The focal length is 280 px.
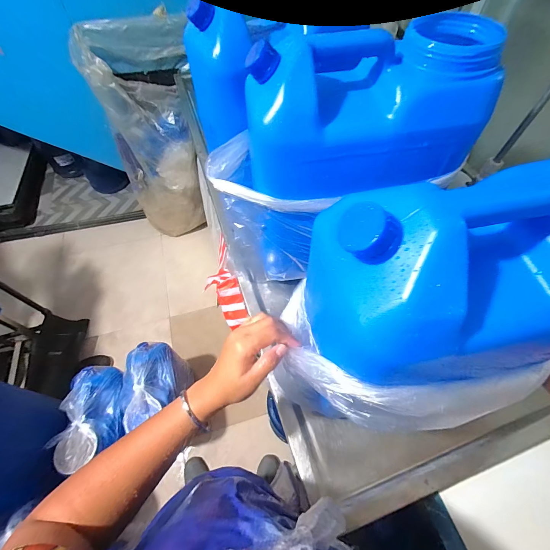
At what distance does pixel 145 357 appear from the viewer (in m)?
1.000

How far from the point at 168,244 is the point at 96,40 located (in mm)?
939

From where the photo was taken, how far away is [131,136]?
1342 millimetres

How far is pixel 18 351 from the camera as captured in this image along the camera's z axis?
1.345 m

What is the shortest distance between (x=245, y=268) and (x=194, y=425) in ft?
1.178

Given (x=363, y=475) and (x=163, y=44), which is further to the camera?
(x=163, y=44)

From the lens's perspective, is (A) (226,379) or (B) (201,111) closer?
(A) (226,379)

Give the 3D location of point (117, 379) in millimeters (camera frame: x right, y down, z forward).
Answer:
(-568, 375, 1022)

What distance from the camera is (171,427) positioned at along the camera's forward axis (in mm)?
324

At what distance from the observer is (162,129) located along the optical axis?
1.305m

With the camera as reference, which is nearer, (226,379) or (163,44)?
(226,379)

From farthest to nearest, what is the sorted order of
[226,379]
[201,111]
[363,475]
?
[201,111], [363,475], [226,379]

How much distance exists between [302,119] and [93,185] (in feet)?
7.596

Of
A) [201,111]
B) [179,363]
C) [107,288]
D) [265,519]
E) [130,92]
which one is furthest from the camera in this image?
[107,288]

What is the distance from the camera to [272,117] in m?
0.343

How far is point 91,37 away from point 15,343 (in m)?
1.373

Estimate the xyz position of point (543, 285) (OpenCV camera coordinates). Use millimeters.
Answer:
(222, 9, 235)

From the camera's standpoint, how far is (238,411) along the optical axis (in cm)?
135.9

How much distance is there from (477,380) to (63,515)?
42.8 centimetres

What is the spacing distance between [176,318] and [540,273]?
1493mm

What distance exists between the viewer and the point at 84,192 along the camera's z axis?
207.9 centimetres

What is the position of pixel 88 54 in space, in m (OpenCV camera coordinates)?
(-0.743, -0.877, 1.130)

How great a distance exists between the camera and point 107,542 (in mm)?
298
